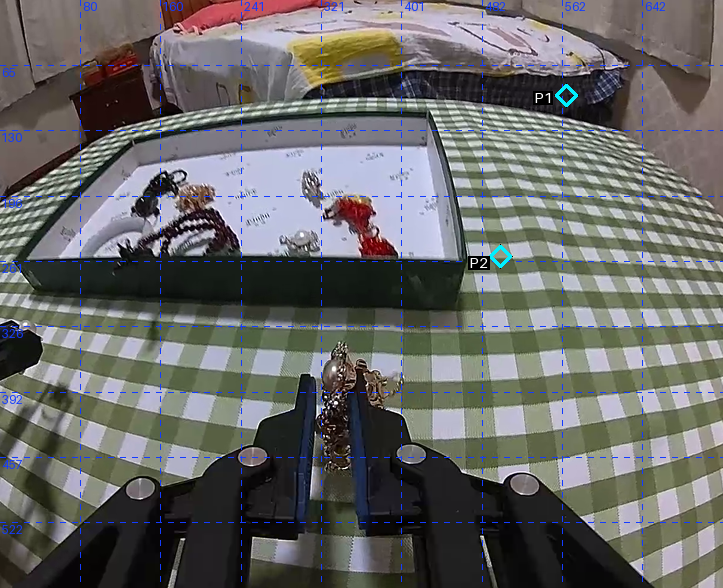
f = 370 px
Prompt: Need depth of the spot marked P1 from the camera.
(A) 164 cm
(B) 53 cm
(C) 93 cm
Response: C

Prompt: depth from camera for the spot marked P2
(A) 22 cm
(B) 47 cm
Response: A

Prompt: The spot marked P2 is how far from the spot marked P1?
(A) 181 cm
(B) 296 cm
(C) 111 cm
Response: C

